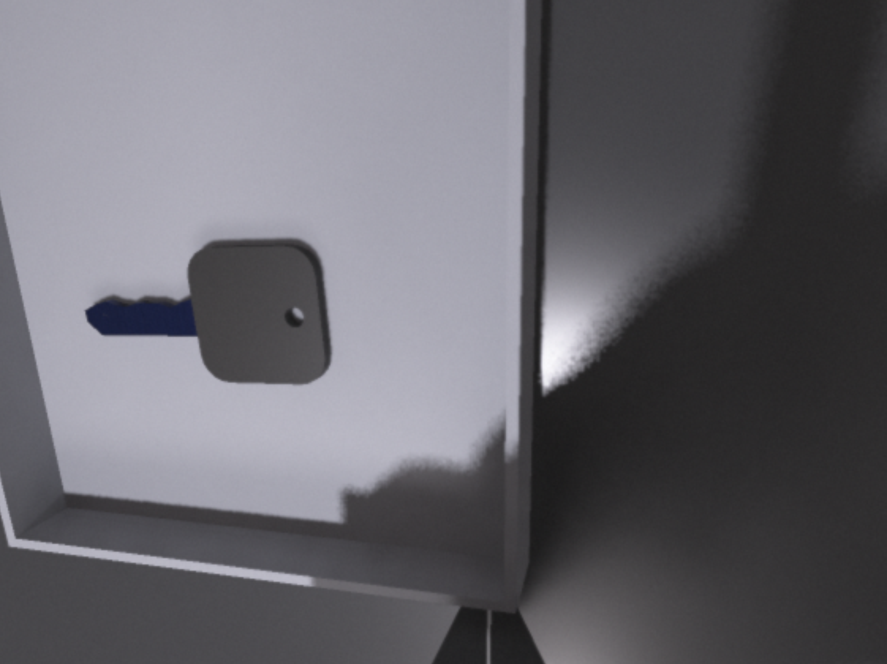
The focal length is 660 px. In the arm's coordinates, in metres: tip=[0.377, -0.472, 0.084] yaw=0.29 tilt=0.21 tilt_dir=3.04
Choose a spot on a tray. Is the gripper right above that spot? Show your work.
Tray: at (245, 143)
Going straight down, the gripper lands at: (492, 604)
Offset right in the image ≈ -0.047 m
Offset up in the image ≈ 0.098 m
Image right, in the arm's axes = (cos(yaw), sin(yaw)) = (cos(0.29), sin(0.29)) = (0.958, 0.286)
Image up, in the arm's axes = (-sin(yaw), cos(yaw)) = (-0.286, 0.958)
Move = offset right × image right + offset up × image up = -0.047 × (0.958, 0.286) + 0.098 × (-0.286, 0.958) = (-0.073, 0.080) m
Goal = tip + move = (0.377, -0.472) + (-0.073, 0.080) = (0.304, -0.392) m
Distance to move = √((-0.073)² + 0.080²) = 0.108 m
Lined up (within 0.02 m)? 0.108 ≥ 0.02, so no
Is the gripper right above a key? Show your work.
Key: at (241, 313)
Going straight down, the gripper lands at: (492, 604)
Offset right in the image ≈ -0.050 m
Offset up in the image ≈ 0.065 m
Image right, in the arm's axes = (cos(yaw), sin(yaw)) = (cos(0.29), sin(0.29)) = (0.958, 0.286)
Image up, in the arm's axes = (-sin(yaw), cos(yaw)) = (-0.286, 0.958)
Move = offset right × image right + offset up × image up = -0.050 × (0.958, 0.286) + 0.065 × (-0.286, 0.958) = (-0.066, 0.048) m
Goal = tip + move = (0.377, -0.472) + (-0.066, 0.048) = (0.311, -0.424) m
Distance to move = √((-0.066)² + 0.048²) = 0.082 m
Lined up (within 0.02 m)? 0.082 ≥ 0.02, so no
